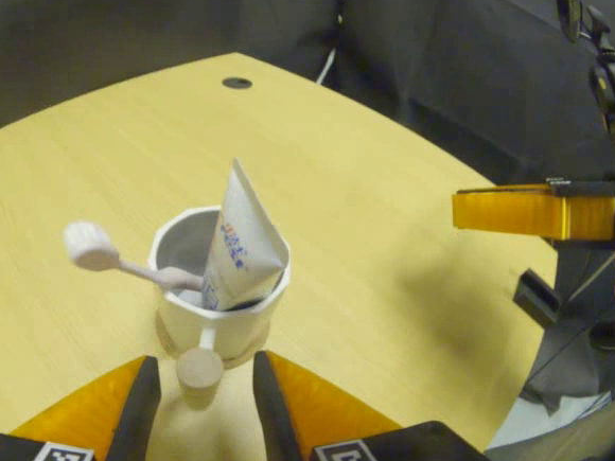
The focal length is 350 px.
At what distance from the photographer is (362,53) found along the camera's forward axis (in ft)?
2.278

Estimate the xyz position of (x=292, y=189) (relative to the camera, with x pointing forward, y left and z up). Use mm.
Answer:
(408, 18, 57)

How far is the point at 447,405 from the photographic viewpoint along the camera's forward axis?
0.274 meters

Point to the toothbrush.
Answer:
[103,253]

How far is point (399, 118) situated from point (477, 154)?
265 mm

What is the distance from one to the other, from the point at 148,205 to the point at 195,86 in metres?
0.334

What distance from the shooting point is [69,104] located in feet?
1.405

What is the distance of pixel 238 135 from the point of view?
1.503 feet

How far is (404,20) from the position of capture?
1.652 feet

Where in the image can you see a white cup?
(220, 306)

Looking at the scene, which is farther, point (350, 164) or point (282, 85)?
point (282, 85)

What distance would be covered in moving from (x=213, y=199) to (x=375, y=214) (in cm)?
20.0

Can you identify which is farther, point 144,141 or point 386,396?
point 144,141

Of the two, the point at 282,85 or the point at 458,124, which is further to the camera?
the point at 458,124

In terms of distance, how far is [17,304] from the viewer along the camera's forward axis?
0.700 feet

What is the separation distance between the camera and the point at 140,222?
12.47 inches

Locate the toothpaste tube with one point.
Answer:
(242,243)

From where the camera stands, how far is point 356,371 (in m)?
0.279

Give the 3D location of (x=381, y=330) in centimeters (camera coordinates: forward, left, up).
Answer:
(31.3, -7.7, -10.8)

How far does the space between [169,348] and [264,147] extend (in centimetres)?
32.4
